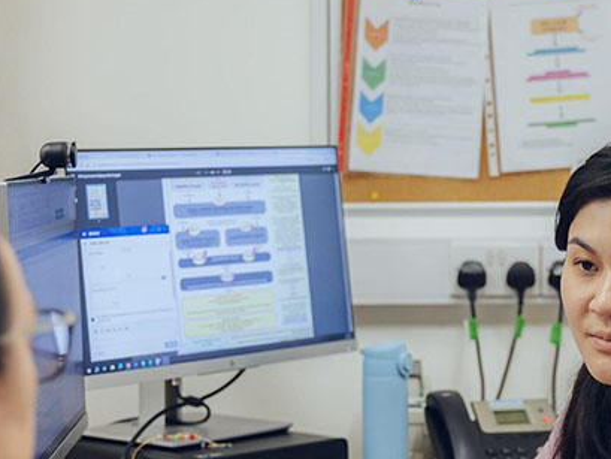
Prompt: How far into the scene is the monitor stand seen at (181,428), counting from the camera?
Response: 2.82 m

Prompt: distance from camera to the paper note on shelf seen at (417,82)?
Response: 3.06 m

